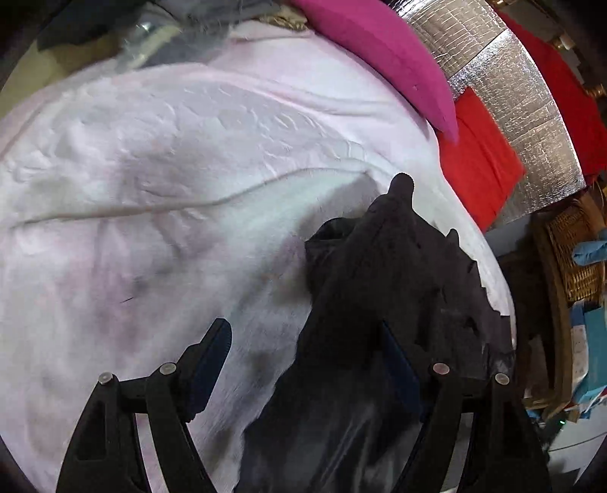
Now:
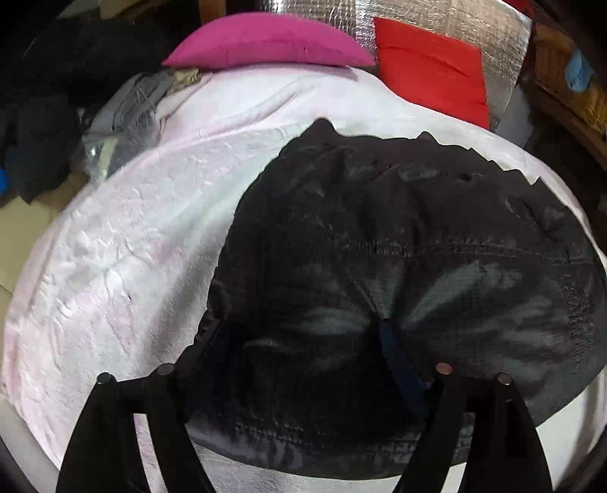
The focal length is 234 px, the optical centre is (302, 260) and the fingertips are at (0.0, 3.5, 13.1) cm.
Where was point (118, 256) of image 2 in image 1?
[122, 198]
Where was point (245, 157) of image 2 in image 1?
[314, 161]
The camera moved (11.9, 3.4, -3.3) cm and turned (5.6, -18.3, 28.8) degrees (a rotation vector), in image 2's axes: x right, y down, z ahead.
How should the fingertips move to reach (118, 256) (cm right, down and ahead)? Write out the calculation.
Same point in image 1: (122, 198)
Lens distortion: too large to triangulate
Depth by eye ≈ 20.8 cm
Right of the camera ≈ -21.2 cm
Down from the camera ≈ -0.5 cm
From the fingertips = (right, down, depth) - fingertips = (-21.2, -0.5, 20.8) - (0.0, 3.5, 13.1) = (-21.2, -4.0, 7.7) cm
Between the fingers? no
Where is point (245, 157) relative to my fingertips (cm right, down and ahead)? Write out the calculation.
Same point in image 1: (314, 161)
Lens distortion: small
Without the rotation = (314, 161) rotated by (-5.6, 18.3, -28.8) degrees = (342, 171)
Parallax in x = 342 - 245 = 97 px
Pixels from centre = 342 - 302 = 40 px
Depth = (focal length × move right - pixels from centre × move ahead) / parallax = (234 × 11.9 - 40 × (-3.3)) / 97 = (2784.6 - (-132)) / 97 = 2916.6 / 97 = 30.1 cm
Right of the camera ≈ -8.0 cm
Down from the camera ≈ -14.5 cm
From the fingertips = (right, down, depth) - fingertips = (-8.0, -14.5, 30.1) - (0.0, 3.5, 13.1) = (-8.0, -18.0, 17.0) cm
Between the fingers? no
